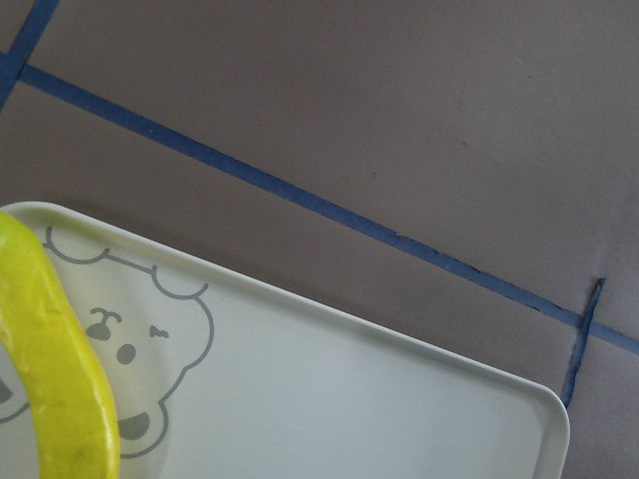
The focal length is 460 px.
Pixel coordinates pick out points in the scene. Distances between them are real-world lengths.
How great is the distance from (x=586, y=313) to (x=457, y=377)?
4.71 inches

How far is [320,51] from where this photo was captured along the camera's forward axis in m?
0.292

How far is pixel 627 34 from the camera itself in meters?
0.373

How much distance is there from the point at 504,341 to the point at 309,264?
15.0 centimetres

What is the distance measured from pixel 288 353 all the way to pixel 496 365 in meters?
0.148

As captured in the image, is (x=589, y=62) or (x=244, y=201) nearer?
(x=244, y=201)

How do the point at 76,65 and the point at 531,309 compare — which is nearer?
the point at 76,65

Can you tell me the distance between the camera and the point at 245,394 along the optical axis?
264 millimetres

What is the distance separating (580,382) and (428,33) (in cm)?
27.3

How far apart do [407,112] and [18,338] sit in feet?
0.832

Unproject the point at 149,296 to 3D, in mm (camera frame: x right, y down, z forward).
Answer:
(-93, 30, 252)

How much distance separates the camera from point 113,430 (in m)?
0.217

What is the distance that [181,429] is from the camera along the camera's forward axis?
0.830 feet

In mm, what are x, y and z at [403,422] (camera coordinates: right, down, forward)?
(53, 114, 293)

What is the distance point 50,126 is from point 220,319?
13.7 centimetres

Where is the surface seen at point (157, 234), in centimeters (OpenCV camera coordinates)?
(-9.0, -0.4, 25.6)

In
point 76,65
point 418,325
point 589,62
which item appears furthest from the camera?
point 589,62

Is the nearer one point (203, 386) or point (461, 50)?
point (203, 386)

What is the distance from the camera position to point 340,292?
0.941 ft

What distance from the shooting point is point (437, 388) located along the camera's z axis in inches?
11.85

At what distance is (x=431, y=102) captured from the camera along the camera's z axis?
12.38 inches

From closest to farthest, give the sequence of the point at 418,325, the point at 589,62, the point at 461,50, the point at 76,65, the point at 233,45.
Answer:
the point at 76,65, the point at 233,45, the point at 418,325, the point at 461,50, the point at 589,62

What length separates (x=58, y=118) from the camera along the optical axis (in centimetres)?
24.5
